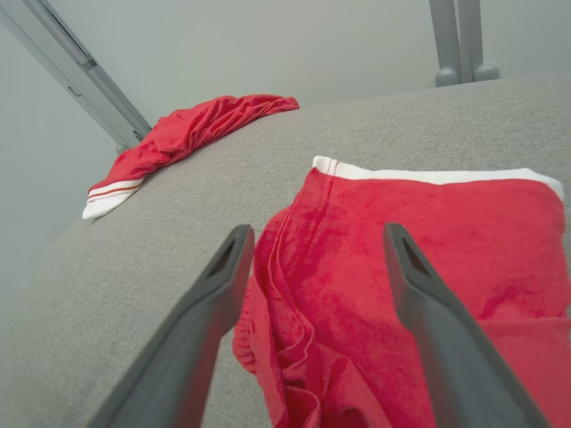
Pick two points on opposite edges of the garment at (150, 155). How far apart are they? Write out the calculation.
Physical size ≈ 30.7 cm
Edge pixels: (89, 190), (263, 94)
Size in pixels = √((263 − 89)² + (190 − 94)²) = 199 px
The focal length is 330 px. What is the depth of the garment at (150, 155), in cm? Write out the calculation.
Depth = focal length × physical size / size in pixels = 330 × 30.7 / 199 = 50.9 cm
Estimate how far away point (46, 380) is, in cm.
29.9
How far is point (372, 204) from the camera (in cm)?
18.9
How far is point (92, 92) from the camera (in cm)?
102.4
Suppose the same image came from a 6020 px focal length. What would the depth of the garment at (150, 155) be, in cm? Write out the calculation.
Depth = focal length × physical size / size in pixels = 6020 × 30.7 / 199 = 928.7 cm
